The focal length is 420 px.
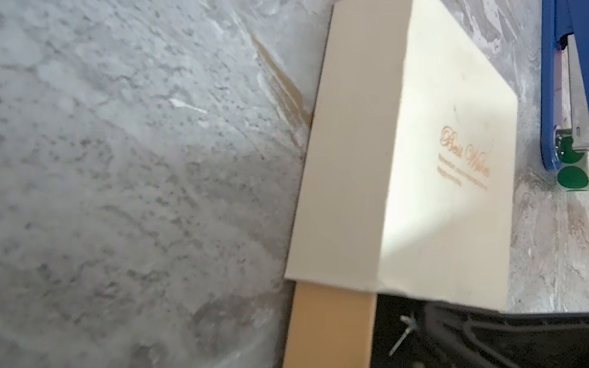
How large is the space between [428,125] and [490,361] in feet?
0.219

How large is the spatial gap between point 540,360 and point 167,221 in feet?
0.378

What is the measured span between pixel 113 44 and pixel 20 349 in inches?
2.38

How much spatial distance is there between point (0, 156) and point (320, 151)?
0.078 metres

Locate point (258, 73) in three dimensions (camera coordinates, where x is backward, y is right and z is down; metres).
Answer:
(-0.127, -0.010, -0.031)

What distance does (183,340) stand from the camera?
0.366ft

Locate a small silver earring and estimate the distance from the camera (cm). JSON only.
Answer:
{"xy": [409, 328], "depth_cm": 13.6}

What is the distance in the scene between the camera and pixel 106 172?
100 millimetres

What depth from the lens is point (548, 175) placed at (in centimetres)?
31.7

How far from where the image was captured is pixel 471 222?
14.5cm

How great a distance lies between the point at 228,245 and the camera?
119 mm

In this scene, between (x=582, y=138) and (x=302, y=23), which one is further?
(x=582, y=138)

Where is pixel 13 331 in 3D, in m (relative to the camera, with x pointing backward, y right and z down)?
(-0.090, -0.051, 0.025)

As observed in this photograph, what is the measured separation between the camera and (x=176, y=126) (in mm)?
110

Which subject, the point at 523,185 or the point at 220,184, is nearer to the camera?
the point at 220,184

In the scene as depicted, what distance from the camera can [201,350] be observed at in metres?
0.114

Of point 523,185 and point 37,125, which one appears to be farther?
point 523,185

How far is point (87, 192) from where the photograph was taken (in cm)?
9.8
